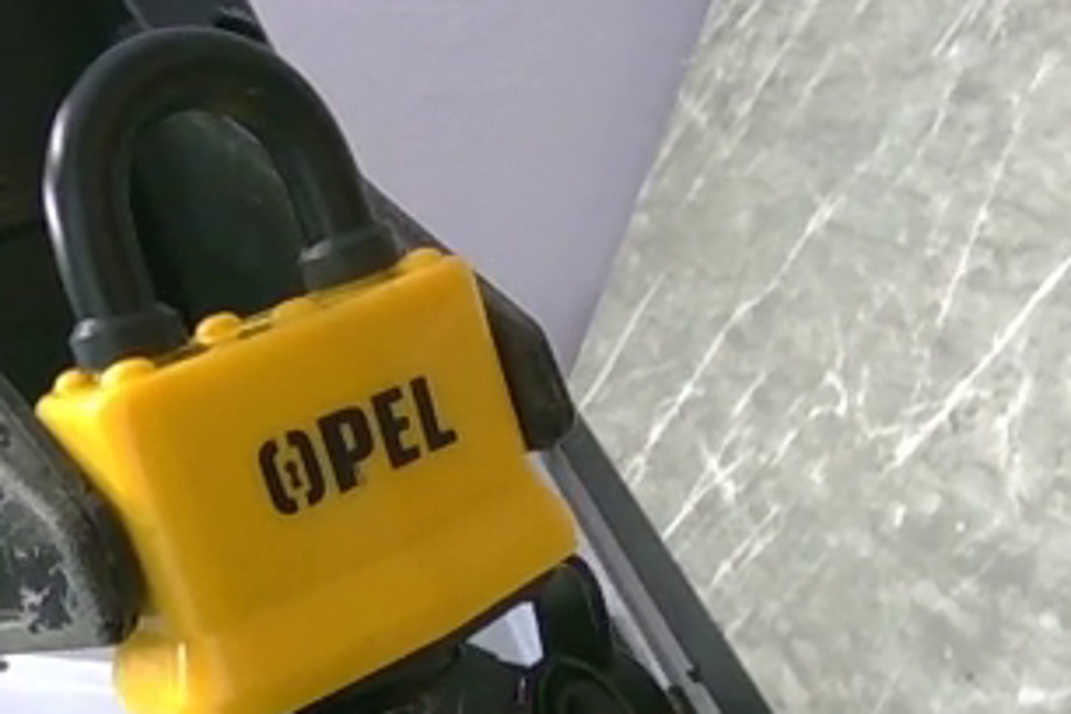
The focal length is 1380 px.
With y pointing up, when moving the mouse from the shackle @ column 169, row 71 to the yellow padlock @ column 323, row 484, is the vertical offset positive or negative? Negative
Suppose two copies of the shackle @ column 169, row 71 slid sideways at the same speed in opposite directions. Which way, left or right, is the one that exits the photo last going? Right
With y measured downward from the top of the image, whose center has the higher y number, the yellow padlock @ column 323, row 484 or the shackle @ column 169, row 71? The yellow padlock
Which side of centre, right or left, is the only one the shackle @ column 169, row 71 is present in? Left
